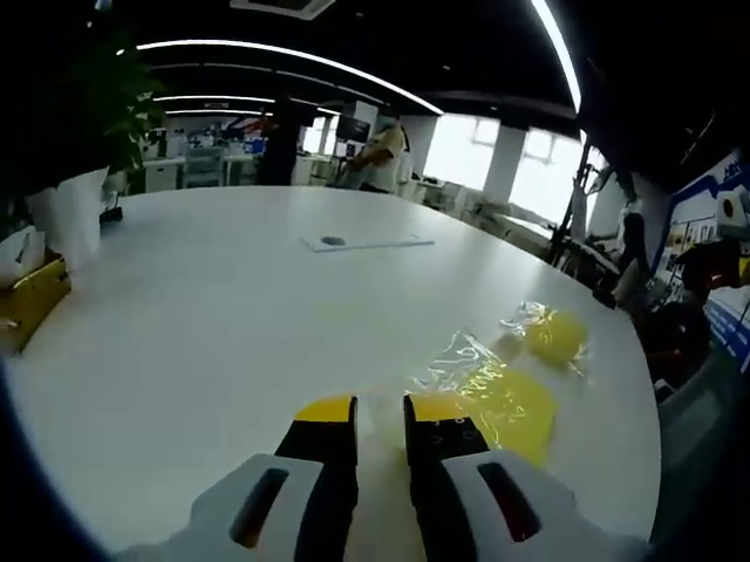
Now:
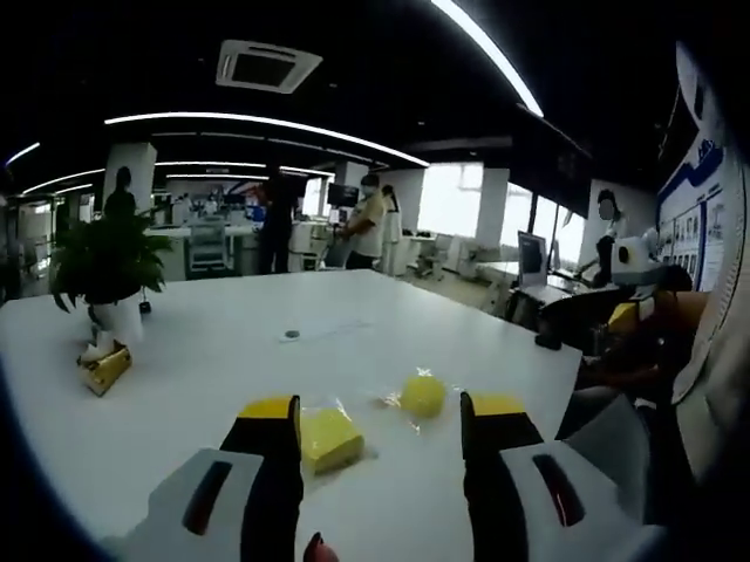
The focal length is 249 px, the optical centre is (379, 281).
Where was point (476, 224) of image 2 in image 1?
[485, 178]
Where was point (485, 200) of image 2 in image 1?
[498, 157]
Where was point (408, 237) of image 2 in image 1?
[415, 180]
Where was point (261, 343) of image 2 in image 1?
[288, 252]
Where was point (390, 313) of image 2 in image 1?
[445, 237]
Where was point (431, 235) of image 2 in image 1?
[438, 183]
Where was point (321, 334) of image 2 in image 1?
[375, 246]
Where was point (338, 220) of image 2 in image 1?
[345, 154]
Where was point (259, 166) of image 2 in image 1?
[262, 101]
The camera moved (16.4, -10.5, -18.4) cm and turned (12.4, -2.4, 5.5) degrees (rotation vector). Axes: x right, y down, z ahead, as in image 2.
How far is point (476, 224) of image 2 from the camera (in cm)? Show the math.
Same point in image 1: (485, 178)
Lens distortion: too large to triangulate
Estimated depth ≈ 502.0 cm
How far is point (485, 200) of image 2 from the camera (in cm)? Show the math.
Same point in image 1: (498, 157)
Lens distortion: too large to triangulate
Estimated depth ≈ 482.9 cm
